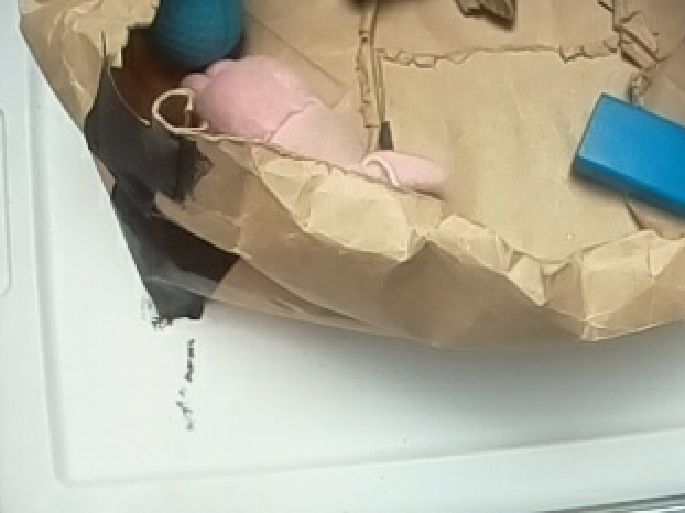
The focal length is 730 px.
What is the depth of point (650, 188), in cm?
28.0
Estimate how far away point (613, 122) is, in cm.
28.1
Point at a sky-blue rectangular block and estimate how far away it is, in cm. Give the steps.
Position in the image: (637, 153)
Opposite edges: (643, 202), (675, 125)
Apparent size = √((675 - 643)² + (202 - 125)²) = 83 px
Actual size ≈ 3.2 cm
Depth = focal length · actual size / apparent size = 730 · 3.2 / 83 = 28.1 cm
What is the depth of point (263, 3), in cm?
30.2
